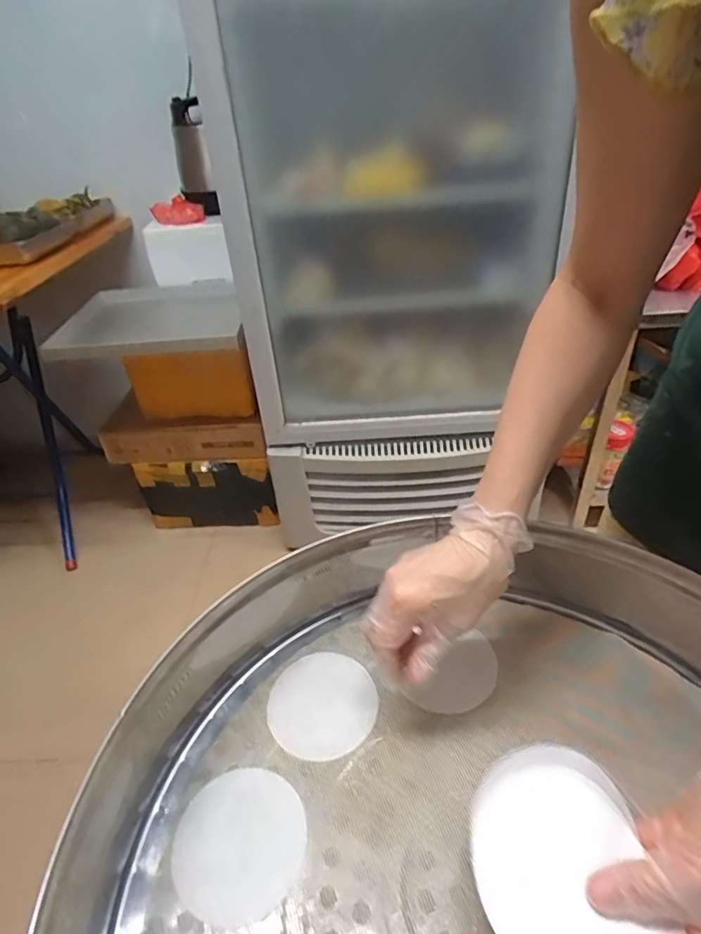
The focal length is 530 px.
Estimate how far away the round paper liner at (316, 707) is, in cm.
46.7
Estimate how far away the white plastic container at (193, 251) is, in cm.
125.9
